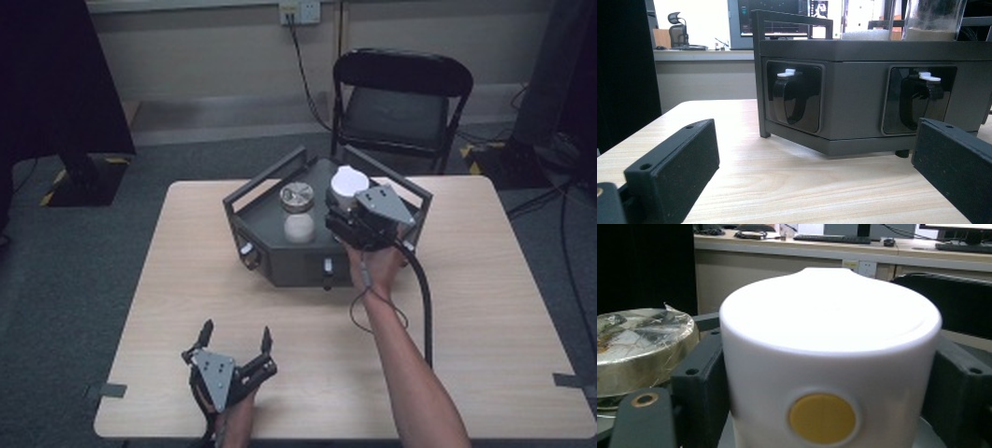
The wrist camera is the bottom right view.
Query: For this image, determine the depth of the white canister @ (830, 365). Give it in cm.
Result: The white canister @ (830, 365) sits about 5.9 cm away.
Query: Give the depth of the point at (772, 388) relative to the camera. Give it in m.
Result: Estimated at 0.066 m.
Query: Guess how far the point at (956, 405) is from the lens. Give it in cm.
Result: Roughly 7.4 cm from the viewpoint.
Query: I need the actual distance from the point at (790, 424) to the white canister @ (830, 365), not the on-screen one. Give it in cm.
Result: Best guess: 2.0 cm.
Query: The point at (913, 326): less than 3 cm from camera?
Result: no
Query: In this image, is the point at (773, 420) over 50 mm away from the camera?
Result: yes
